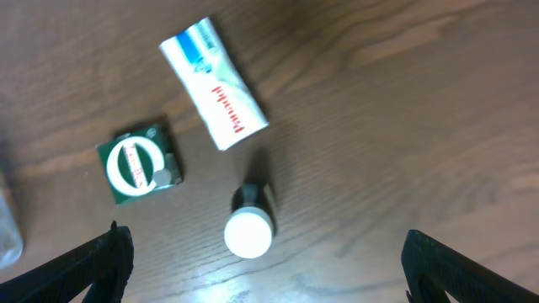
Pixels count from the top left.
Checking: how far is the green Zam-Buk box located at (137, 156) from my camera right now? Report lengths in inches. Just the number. 10.3
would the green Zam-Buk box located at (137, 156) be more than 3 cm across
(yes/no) Yes.
